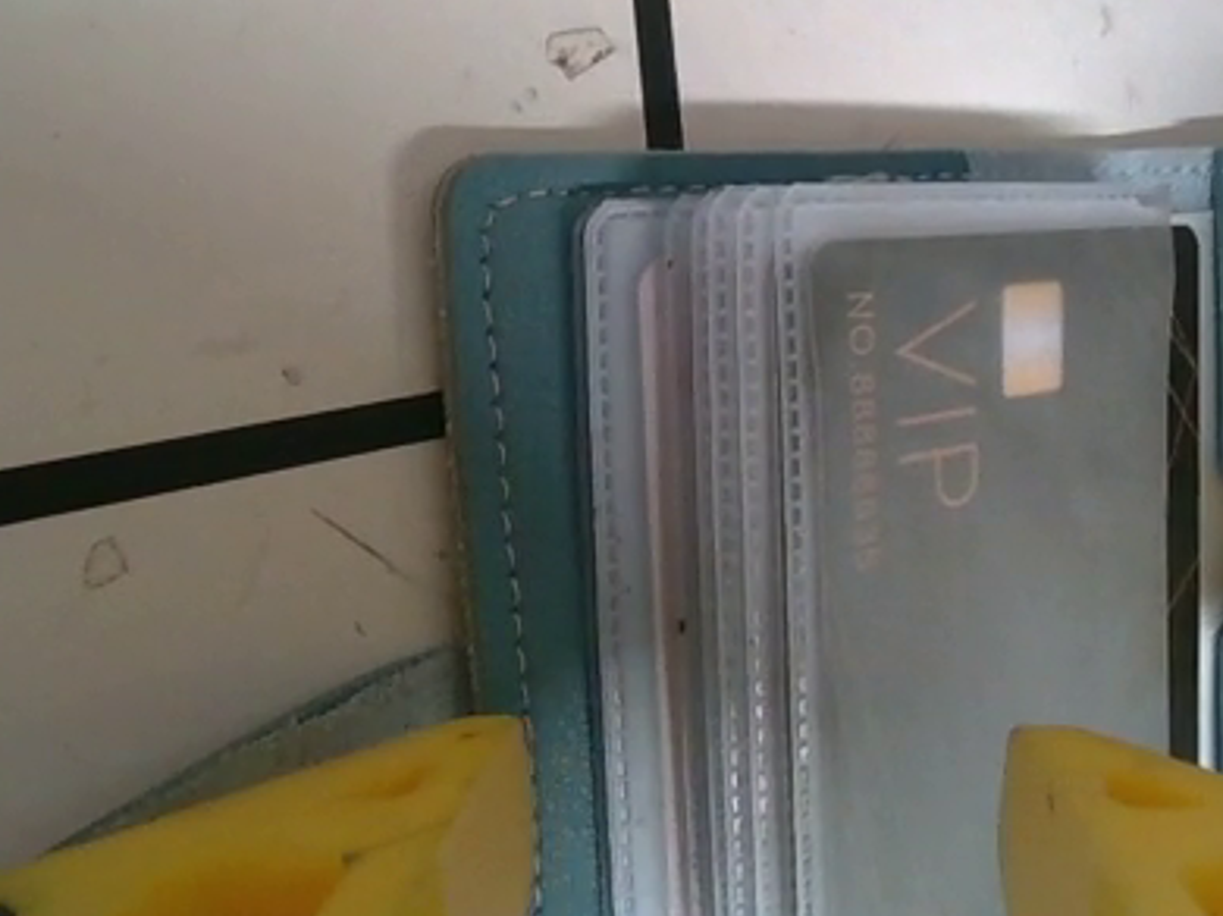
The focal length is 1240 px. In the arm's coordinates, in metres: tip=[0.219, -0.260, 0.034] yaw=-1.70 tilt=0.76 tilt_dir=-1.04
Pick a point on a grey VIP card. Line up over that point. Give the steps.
Grey VIP card: at (979, 512)
Where the gripper would land: (661, 727)
Offset right in the image ≈ 0.031 m
Offset up in the image ≈ 0.016 m
Image right, in the arm's axes = (cos(yaw), sin(yaw)) = (cos(-1.70), sin(-1.70)) = (-0.129, -0.992)
Image up, in the arm's axes = (-sin(yaw), cos(yaw)) = (0.992, -0.129)
Move = offset right × image right + offset up × image up = 0.031 × (-0.129, -0.992) + 0.016 × (0.992, -0.129) = (0.012, -0.033) m
New position = tip + move = (0.219, -0.260) + (0.012, -0.033) = (0.231, -0.293) m
Length of the move = √(0.012² + (-0.033)²) = 0.035 m
Already lined up (within 0.02 m)? 0.035 ≥ 0.02, so no
